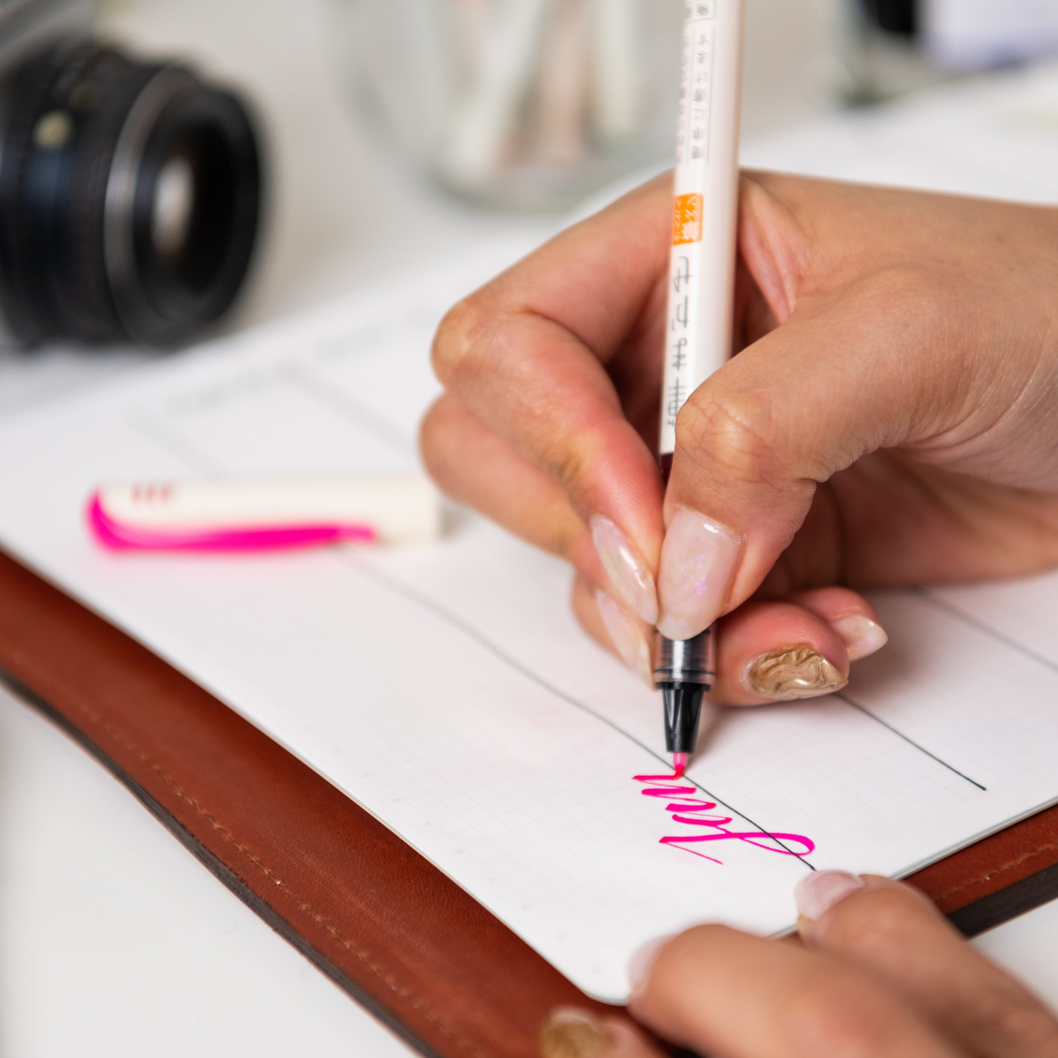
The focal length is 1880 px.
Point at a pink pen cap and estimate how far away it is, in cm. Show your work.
Position in the image: (265, 512)
Endpoints: (87, 515), (439, 506)
Span in pixels = sqrt((439 - 87)^2 + (515 - 506)^2) = 352 px
True span ≈ 5.9 cm
Distance from the camera = focal length * true span / span in pixels = 1880 * 5.9 / 352 = 31.5 cm
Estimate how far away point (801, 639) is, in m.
0.260
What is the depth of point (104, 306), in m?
0.369
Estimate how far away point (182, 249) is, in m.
0.398
